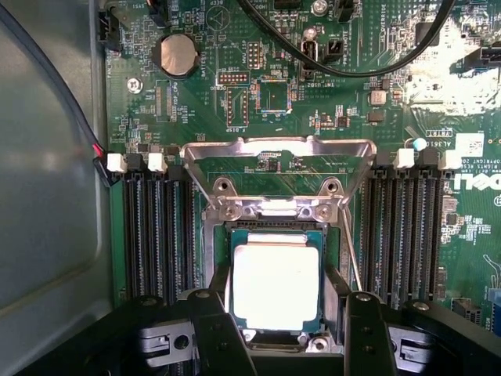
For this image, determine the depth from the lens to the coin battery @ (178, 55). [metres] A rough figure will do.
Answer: I'd say 0.16 m.
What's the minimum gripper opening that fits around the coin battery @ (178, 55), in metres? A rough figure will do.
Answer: It measures about 0.02 m.
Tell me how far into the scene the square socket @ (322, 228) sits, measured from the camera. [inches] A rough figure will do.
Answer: Maybe 6 in.
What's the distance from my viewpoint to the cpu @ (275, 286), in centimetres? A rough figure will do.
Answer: Roughly 15 cm from the viewpoint.
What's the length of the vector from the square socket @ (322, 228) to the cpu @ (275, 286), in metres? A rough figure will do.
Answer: That's roughly 0.04 m.
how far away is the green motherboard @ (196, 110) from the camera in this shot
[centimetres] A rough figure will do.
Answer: That's 16 cm.
